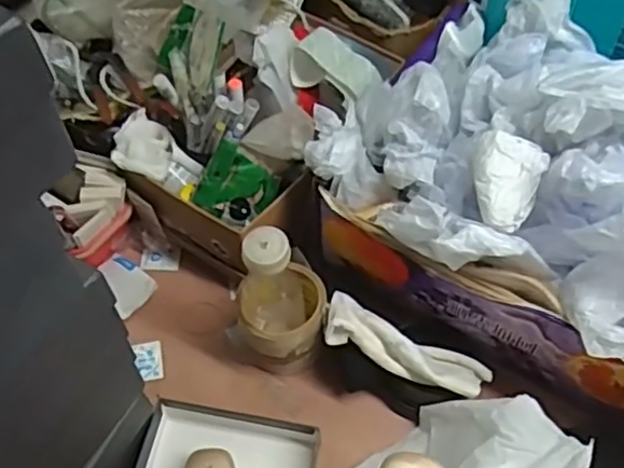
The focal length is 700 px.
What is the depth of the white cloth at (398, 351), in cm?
66.5
